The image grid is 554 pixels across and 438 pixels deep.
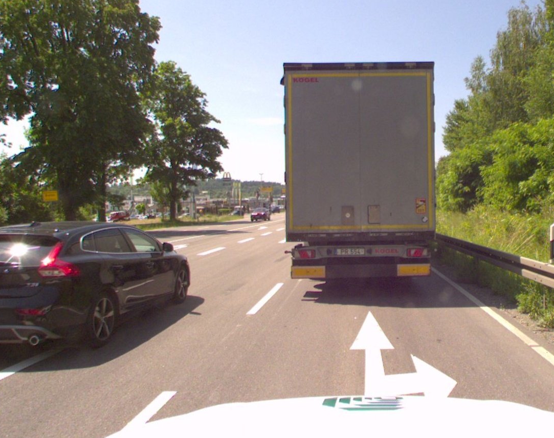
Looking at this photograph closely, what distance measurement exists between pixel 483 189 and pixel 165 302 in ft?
74.9

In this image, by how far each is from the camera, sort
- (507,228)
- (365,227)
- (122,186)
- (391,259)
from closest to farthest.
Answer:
(365,227) → (391,259) → (507,228) → (122,186)

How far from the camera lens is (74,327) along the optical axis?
5543 mm

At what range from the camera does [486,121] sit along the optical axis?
35.3 metres

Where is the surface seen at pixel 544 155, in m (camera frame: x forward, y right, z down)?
(17.51, 10.24, -2.39)

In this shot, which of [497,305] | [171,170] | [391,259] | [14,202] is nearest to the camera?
[497,305]

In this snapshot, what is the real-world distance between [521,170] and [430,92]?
13956 mm

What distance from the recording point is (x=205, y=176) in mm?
62764

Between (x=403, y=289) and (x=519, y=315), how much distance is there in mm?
2339

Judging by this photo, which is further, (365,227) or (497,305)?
(365,227)

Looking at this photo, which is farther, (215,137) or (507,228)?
(215,137)

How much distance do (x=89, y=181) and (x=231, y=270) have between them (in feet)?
87.9

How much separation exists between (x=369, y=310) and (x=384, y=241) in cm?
344

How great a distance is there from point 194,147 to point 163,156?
5.53 metres

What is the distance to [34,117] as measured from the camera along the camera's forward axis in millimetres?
32701

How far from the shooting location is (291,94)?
844 centimetres

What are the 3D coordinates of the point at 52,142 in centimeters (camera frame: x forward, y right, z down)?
(3646, -1473, -516)

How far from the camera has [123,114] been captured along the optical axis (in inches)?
1367

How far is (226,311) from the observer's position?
303 inches

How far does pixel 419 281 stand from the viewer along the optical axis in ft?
32.6

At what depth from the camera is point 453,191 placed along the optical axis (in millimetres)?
28957

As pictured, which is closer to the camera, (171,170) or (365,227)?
(365,227)

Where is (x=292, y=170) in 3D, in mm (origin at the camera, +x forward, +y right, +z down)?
(8525, 334, -815)
